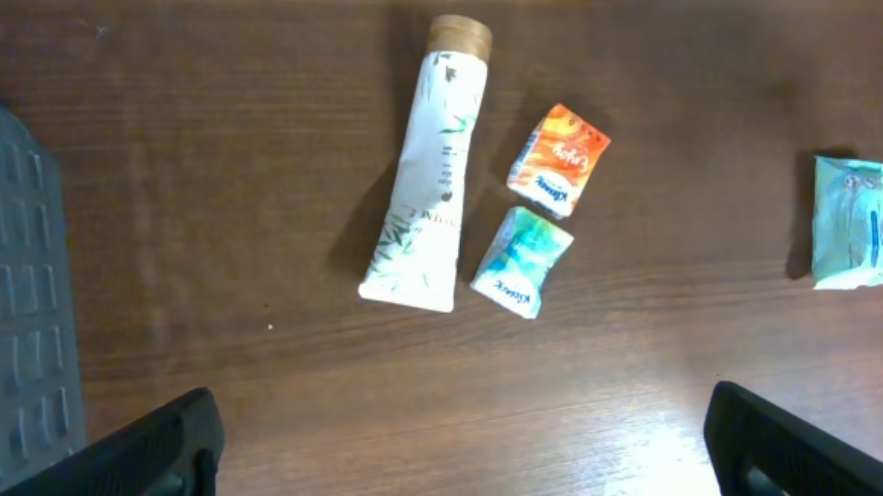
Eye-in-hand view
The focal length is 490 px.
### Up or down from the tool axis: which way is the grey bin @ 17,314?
down

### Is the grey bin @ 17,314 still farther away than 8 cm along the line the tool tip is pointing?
yes

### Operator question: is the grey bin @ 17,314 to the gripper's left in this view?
yes

